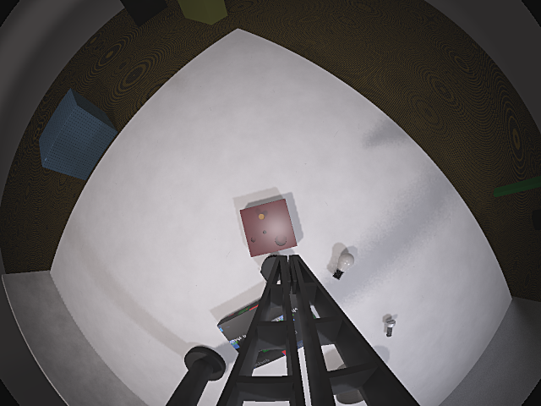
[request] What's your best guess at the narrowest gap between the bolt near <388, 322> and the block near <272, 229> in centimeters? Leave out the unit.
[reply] 25.2
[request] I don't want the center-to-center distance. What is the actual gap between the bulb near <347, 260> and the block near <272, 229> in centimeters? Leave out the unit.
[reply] 7.8
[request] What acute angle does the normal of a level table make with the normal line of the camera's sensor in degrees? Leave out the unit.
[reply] 8
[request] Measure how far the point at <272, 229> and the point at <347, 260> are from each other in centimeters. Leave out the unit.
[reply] 13.6
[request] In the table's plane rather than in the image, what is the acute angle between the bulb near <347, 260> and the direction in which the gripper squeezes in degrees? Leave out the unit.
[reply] 58
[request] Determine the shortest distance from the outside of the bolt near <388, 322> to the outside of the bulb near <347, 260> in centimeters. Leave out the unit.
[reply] 15.2
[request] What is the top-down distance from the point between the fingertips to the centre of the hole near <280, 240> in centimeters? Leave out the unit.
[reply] 0.3
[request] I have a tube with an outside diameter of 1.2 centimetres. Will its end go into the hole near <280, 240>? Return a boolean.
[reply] true
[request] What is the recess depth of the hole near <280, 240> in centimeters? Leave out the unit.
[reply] 0.7
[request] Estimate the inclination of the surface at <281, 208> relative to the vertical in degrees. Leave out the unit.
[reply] 90
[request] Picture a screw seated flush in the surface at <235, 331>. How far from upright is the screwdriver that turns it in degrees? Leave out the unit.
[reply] 0
